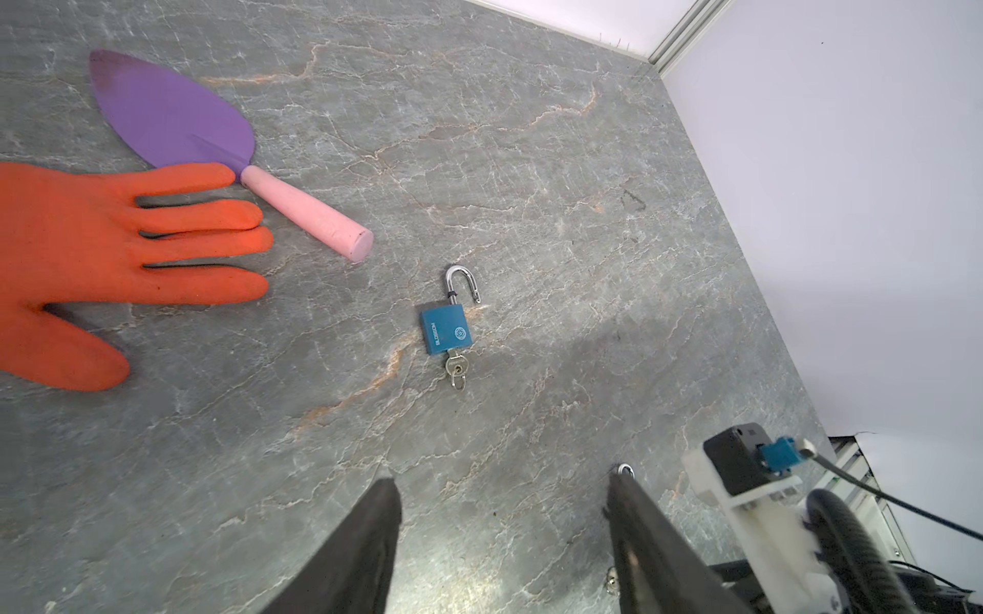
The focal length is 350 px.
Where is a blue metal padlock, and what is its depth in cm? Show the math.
Pixel: (445, 323)
Edge pixels: (421, 319), (469, 329)
Apparent span = sqrt((469 - 421)**2 + (329 - 319)**2) = 49 px
Physical span ~ 4.1 cm
Depth = focal length * physical span / apparent span = 350 * 4.1 / 49 = 29.3 cm
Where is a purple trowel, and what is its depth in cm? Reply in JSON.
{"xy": [172, 118], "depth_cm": 24.8}
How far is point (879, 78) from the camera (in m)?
0.466
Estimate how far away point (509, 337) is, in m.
0.325
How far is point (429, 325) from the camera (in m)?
0.280
